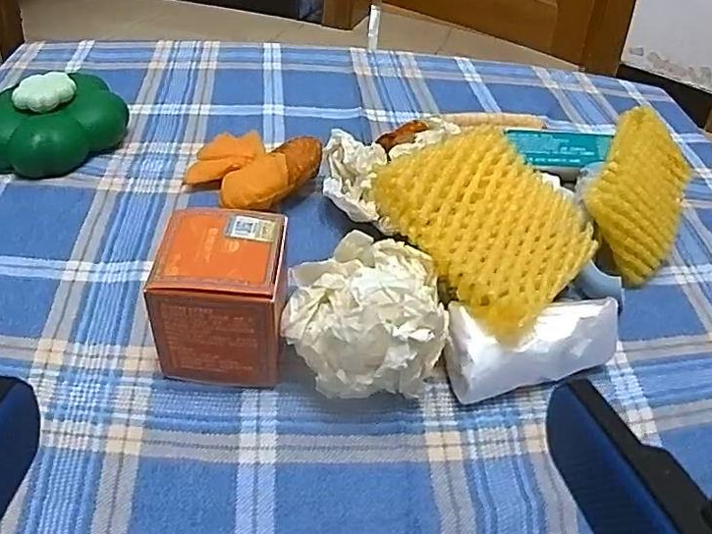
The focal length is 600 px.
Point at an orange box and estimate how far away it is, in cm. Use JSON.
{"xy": [214, 288], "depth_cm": 19.2}
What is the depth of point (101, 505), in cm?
17.7
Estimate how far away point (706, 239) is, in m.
0.30
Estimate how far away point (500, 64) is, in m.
0.47
